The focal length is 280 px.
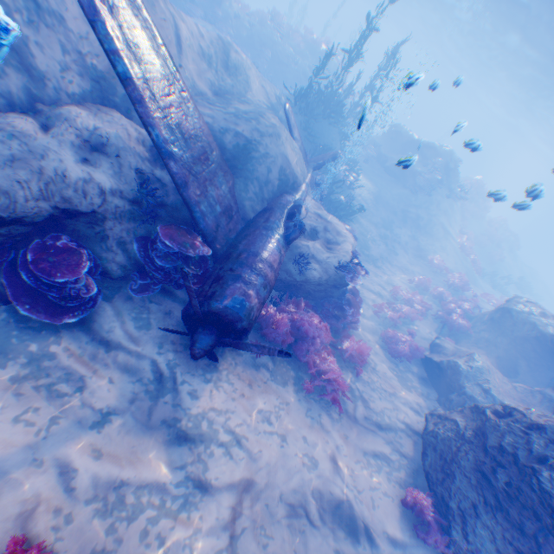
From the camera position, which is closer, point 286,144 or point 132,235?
point 132,235

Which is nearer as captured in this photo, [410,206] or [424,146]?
[410,206]

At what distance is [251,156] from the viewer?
8523mm

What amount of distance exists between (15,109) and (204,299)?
16.9 feet

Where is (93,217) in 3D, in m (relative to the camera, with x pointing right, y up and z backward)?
(-3.55, 1.15, -5.37)

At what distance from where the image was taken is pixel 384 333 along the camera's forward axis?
11719 mm

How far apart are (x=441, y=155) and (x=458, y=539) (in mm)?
23805

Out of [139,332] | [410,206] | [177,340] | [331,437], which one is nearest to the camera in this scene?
[139,332]

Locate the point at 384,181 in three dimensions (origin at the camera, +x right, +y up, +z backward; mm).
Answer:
(8499, 7543, -21844)

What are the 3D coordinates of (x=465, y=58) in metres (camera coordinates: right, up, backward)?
(24.47, 28.41, -36.00)

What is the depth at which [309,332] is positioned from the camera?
788 centimetres

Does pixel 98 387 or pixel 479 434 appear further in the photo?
pixel 479 434

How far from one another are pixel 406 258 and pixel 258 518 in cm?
1700

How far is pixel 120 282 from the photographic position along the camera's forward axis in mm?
5855

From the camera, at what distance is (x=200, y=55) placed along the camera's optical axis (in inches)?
380

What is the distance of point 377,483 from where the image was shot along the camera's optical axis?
20.7 feet

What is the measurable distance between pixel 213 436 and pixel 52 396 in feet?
8.79

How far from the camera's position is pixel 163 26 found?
316 inches

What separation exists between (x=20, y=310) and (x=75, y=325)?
79 centimetres

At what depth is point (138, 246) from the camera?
5.93 meters

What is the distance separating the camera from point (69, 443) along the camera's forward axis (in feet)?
13.0

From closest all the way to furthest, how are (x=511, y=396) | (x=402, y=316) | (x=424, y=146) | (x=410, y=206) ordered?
(x=511, y=396)
(x=402, y=316)
(x=410, y=206)
(x=424, y=146)

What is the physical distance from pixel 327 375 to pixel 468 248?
795 inches
